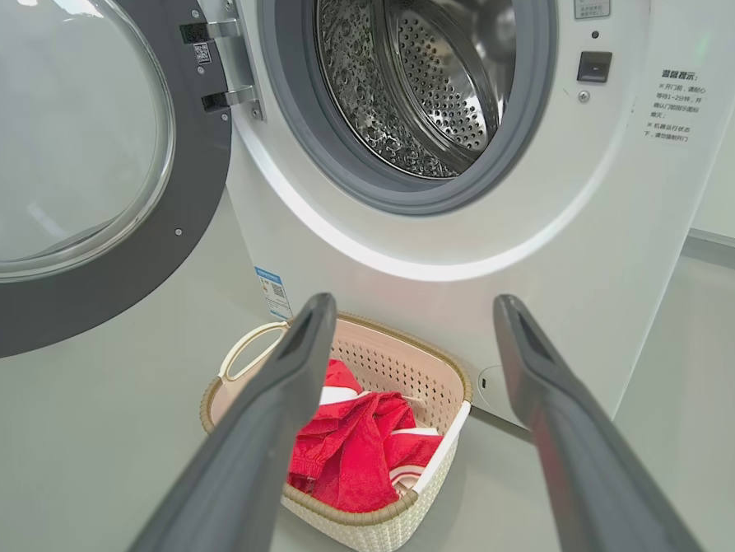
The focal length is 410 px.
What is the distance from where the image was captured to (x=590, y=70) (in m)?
0.288

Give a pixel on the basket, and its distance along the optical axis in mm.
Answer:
(440, 369), 486 mm

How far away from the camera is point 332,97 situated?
1.757 feet

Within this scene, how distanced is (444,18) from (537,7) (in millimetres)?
448

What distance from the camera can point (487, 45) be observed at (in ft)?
2.124

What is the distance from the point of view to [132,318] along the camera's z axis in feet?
2.712

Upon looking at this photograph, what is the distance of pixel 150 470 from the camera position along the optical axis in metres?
0.543

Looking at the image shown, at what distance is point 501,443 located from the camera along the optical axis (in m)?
0.523

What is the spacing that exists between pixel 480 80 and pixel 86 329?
2.182 ft

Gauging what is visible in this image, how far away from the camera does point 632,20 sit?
0.258m

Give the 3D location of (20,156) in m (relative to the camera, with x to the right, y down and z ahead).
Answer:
(-0.290, -0.100, 0.356)

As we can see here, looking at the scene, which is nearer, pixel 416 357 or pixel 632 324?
pixel 632 324

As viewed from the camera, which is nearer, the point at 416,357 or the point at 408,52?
the point at 416,357

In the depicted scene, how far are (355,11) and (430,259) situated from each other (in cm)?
46.5

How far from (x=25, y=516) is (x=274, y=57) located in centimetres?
63.4

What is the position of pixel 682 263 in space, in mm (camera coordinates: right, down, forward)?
(666, -30, 805)

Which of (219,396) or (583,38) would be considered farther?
(219,396)

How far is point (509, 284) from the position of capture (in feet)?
1.309
